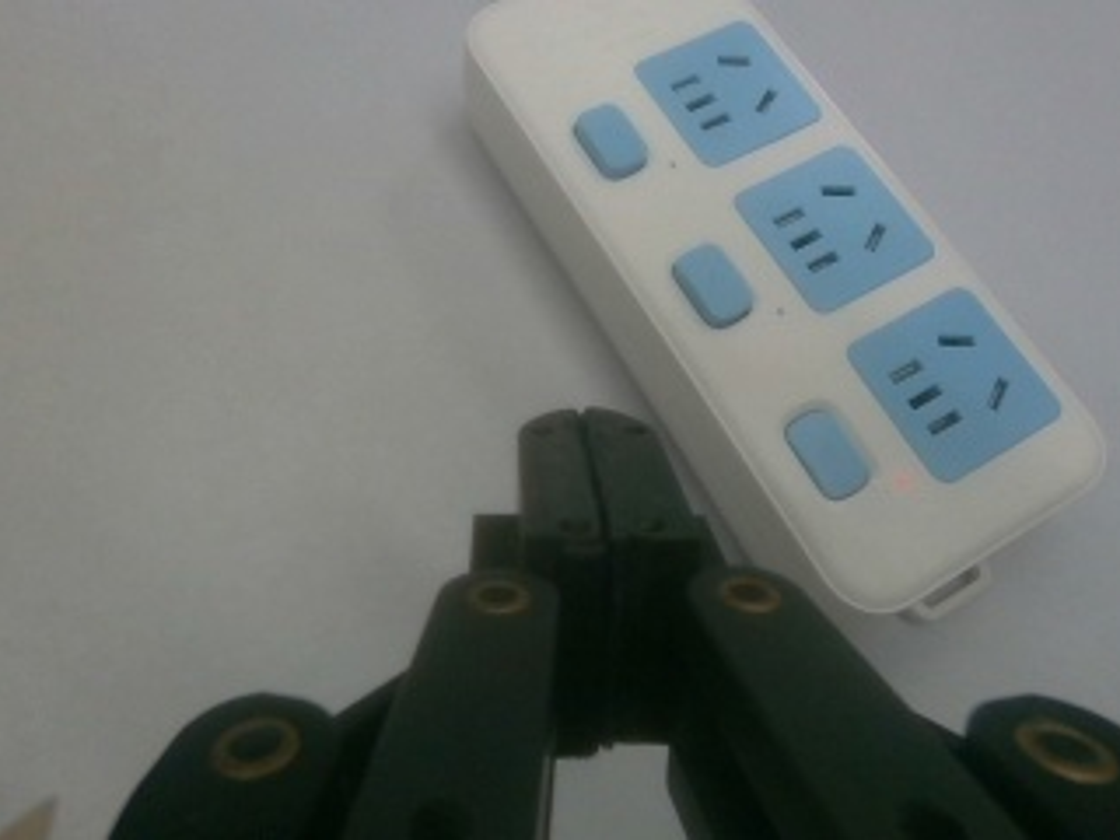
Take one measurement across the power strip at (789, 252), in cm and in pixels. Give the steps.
True span ≈ 7.3 cm
Edges: (637, 377), (889, 172)
Span in the image = √((889 − 637)² + (377 − 172)²) = 325 px
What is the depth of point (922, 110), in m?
0.212
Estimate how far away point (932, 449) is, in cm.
15.0
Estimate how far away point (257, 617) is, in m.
0.164
